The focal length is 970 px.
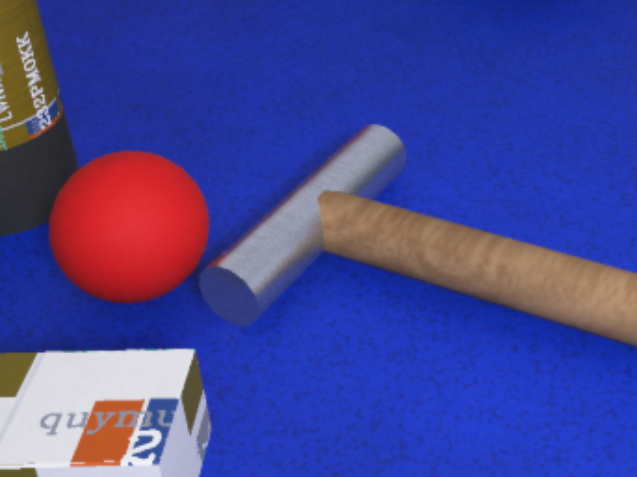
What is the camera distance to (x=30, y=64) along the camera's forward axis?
1.334 feet

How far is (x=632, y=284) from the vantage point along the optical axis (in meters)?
0.329

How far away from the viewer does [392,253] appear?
0.371 m

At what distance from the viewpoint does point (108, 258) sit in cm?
35.6

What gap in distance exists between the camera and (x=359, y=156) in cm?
41.2

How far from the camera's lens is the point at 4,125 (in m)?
0.409
